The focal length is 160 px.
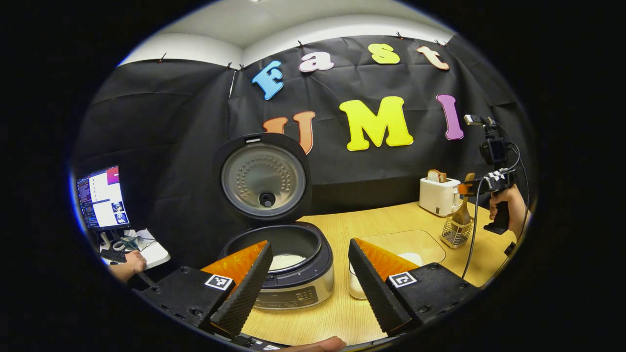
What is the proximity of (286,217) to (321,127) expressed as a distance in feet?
1.798

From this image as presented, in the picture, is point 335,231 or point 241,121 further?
point 241,121

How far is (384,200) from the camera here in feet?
2.290

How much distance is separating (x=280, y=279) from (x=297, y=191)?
0.227 m

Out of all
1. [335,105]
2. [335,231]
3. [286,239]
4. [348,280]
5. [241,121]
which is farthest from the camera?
[241,121]

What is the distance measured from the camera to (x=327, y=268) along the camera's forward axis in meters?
0.181

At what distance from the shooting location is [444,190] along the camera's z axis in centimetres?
39.9

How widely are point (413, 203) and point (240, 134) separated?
107.4 centimetres

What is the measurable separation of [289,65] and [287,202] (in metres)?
0.961

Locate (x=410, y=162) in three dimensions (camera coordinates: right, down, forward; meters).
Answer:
(0.457, -0.078, 0.615)

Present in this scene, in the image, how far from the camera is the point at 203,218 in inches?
28.47

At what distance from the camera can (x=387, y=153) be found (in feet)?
2.124

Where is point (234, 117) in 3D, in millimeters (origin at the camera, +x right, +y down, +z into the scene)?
(-506, -447, 861)

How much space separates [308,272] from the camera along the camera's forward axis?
0.172m

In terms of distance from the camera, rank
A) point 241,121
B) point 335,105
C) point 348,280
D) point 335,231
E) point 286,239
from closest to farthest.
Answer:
point 348,280 → point 286,239 → point 335,231 → point 335,105 → point 241,121

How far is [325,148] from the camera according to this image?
2.414 ft

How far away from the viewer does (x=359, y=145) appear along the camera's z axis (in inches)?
26.90

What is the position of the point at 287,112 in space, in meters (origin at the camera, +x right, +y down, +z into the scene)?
(-0.132, -0.404, 0.787)

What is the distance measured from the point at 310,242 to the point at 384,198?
0.530 meters

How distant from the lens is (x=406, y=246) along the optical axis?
337 mm

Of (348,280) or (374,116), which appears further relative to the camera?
(374,116)

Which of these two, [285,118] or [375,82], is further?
[285,118]

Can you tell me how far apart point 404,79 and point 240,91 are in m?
1.034
